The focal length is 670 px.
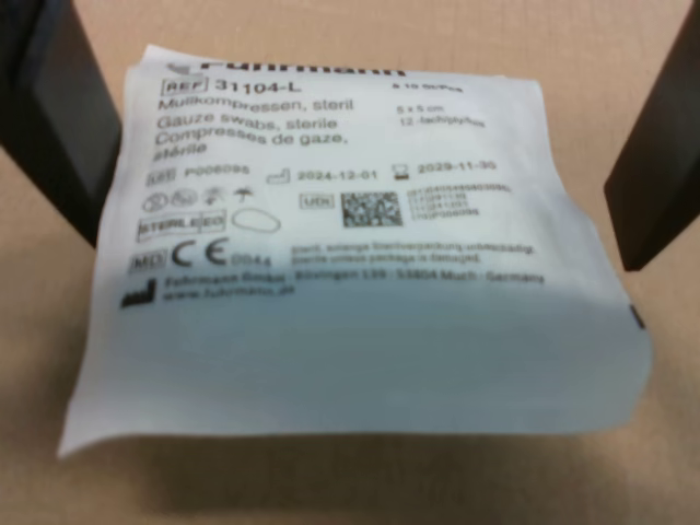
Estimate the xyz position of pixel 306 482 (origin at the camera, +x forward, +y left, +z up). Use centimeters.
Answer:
(9.8, 0.7, -3.2)

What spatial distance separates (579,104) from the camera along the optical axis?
0.167m

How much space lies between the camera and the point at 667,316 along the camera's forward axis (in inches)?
4.99

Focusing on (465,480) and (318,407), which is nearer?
(318,407)

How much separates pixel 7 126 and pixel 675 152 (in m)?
0.087

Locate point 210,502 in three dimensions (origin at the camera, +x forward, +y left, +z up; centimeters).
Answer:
(9.5, 2.0, -3.4)

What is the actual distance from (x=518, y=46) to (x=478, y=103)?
0.262 feet

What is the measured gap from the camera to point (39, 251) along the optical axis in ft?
0.384

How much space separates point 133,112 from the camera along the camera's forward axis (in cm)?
11.2

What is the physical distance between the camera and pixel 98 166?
0.324 feet

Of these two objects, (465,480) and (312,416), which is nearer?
(312,416)

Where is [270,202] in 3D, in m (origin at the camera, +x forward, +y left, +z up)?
(0.094, 0.011, 0.008)

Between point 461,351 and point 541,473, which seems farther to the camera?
point 541,473

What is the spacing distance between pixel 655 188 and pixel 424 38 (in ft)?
0.304

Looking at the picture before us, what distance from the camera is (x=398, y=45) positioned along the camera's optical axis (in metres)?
0.173

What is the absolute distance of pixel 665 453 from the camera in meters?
0.109

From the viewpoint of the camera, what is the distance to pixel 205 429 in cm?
7.3

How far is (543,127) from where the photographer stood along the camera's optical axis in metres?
0.112

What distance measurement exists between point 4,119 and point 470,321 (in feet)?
0.202
